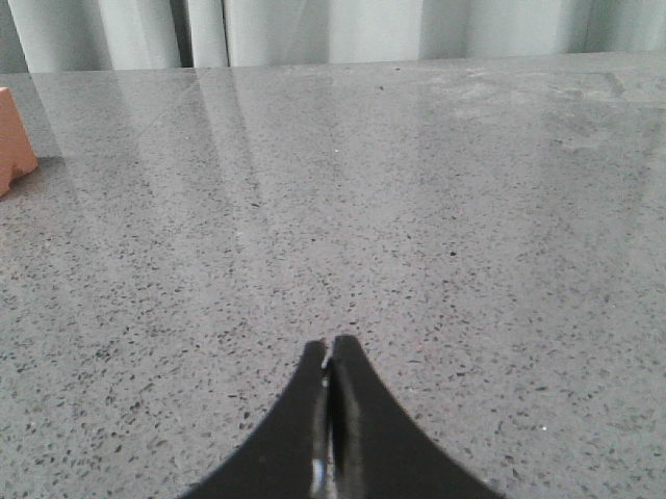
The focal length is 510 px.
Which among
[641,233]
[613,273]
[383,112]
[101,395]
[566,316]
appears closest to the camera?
[101,395]

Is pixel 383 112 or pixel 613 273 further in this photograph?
pixel 383 112

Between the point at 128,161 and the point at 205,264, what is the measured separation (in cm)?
16.7

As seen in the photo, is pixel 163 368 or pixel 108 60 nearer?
pixel 163 368

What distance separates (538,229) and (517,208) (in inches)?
0.98

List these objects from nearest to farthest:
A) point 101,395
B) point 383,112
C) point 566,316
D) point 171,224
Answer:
point 101,395, point 566,316, point 171,224, point 383,112

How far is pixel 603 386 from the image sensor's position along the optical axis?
0.623 ft

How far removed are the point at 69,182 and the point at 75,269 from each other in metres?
0.119

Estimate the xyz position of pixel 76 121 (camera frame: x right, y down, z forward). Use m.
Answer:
(-0.235, -0.108, 0.480)

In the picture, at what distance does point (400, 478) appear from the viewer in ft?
0.210

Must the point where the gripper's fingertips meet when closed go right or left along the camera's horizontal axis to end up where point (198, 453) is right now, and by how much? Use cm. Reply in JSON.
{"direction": "left", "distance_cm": 4.7}

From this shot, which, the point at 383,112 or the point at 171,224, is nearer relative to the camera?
the point at 171,224

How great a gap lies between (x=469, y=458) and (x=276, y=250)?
0.486 ft

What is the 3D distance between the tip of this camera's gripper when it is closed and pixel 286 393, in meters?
0.030

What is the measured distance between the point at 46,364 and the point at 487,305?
19.0cm

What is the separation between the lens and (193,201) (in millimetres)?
332

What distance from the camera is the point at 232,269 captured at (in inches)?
10.39

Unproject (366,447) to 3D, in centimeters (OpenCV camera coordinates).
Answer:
(0.5, 2.9, 7.2)

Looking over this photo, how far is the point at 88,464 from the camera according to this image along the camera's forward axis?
173 mm

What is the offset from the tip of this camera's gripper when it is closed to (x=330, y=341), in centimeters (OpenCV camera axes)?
(-0.3, 1.2, 10.0)

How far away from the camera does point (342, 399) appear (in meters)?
0.087

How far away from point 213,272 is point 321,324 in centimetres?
7.0

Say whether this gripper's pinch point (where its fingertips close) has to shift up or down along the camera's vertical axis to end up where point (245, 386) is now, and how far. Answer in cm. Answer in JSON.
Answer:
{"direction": "down", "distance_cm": 2.5}

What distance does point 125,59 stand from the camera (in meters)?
0.641

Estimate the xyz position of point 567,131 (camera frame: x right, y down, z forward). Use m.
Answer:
(0.186, -0.083, 0.403)

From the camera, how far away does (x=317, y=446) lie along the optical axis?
7.3 centimetres

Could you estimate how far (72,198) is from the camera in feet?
1.123
